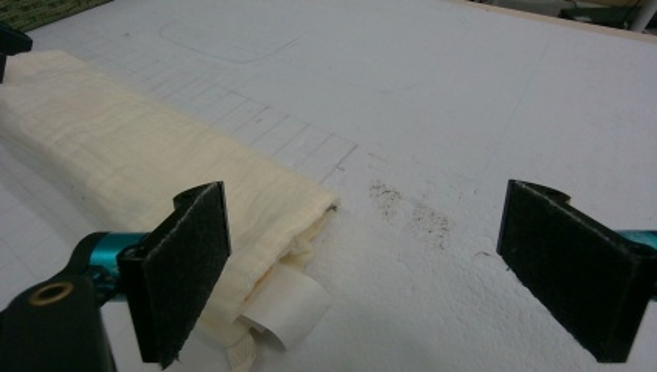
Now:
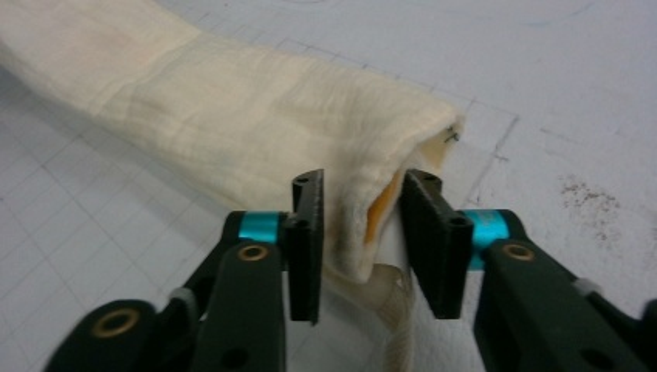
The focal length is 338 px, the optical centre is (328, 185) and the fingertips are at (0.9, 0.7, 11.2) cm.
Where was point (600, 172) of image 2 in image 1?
[395, 179]
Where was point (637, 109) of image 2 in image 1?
[426, 145]
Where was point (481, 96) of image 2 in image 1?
[337, 131]
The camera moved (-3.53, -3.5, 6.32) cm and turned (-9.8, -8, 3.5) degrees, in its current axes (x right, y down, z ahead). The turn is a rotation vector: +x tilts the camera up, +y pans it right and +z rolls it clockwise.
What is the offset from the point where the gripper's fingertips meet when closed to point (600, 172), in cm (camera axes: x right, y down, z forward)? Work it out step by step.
Same point in image 1: (395, 179)
Lens distortion: small
Corrected for the turn = (395, 179) rotated by (9.8, 8, -3.5) degrees = (445, 113)
Shift in x = 445 - 600 = -155 px
Pixels from centre = 445 - 328 = 117 px
Depth = (focal length * move right - pixels from centre * move ahead) / shift = (338 * (-3.53) - 117 * 6.32) / (-155) = (-1193.14 - 739.44) / (-155) = -1932.58 / (-155) = 12.5 cm
Right of the camera = (x - centre x) * depth / focal length = (600 - 328) * 12.5 / 338 = 10.1 cm
Down from the camera = (y - centre y) * depth / focal length = (172 - 185) * 12.5 / 338 = -0.5 cm
From the fingertips = (right, down, depth) - fingertips = (10.1, -0.5, 12.5) - (0.9, 0.7, 11.2) = (9.2, -1.2, 1.3) cm
Between the fingers? no
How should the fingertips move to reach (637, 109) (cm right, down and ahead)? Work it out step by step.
Same point in image 1: (426, 145)
Lens distortion: small
Corrected for the turn = (426, 145) rotated by (9.8, 8, -3.5) degrees = (480, 73)
Shift in x = 480 - 637 = -157 px
Pixels from centre = 480 - 328 = 152 px
Depth = (focal length * move right - pixels from centre * move ahead) / shift = (338 * (-3.53) - 152 * 6.32) / (-157) = (-1193.14 - 960.64) / (-157) = -2153.78 / (-157) = 13.7 cm
Right of the camera: about 12.7 cm
Down from the camera: about -3.1 cm
From the fingertips = (right, down, depth) - fingertips = (12.7, -3.1, 13.7) - (0.9, 0.7, 11.2) = (11.8, -3.8, 2.5) cm
Between the fingers? no
